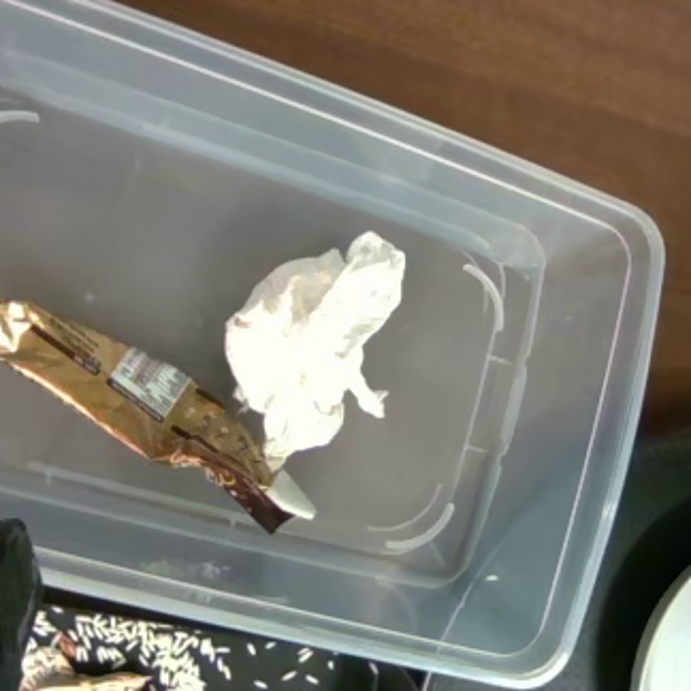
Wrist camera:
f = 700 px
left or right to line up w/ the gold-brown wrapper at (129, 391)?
left
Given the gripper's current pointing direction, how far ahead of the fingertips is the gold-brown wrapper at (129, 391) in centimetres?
18.1
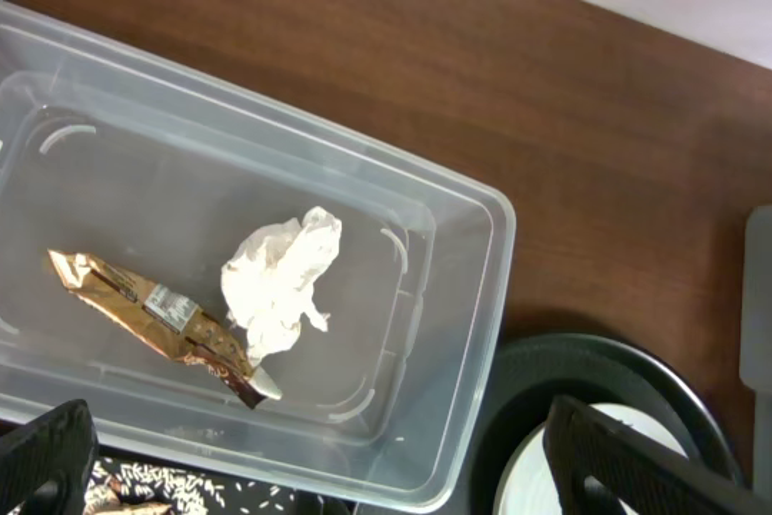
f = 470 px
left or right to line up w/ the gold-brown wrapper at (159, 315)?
left
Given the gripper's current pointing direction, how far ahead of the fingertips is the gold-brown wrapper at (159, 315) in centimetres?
18.1
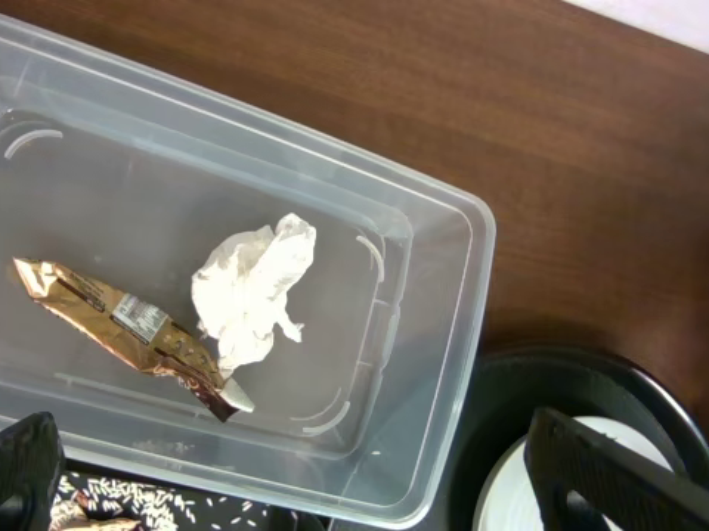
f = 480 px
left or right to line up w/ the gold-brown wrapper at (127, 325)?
left
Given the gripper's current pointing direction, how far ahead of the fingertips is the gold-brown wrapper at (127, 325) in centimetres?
18.1
